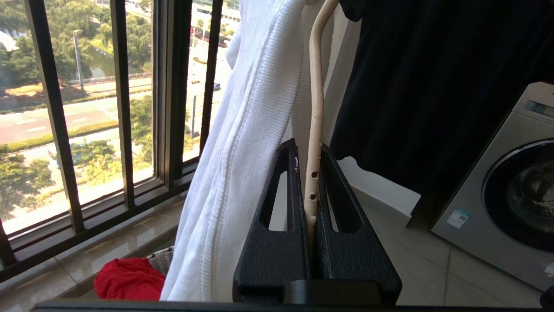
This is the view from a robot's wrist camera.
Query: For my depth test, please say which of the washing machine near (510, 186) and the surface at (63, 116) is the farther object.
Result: washing machine near (510, 186)
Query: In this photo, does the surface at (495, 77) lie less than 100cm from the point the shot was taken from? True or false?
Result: true
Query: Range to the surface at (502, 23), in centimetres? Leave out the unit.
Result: 58.9
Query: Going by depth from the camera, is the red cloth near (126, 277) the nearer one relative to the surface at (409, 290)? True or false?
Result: true
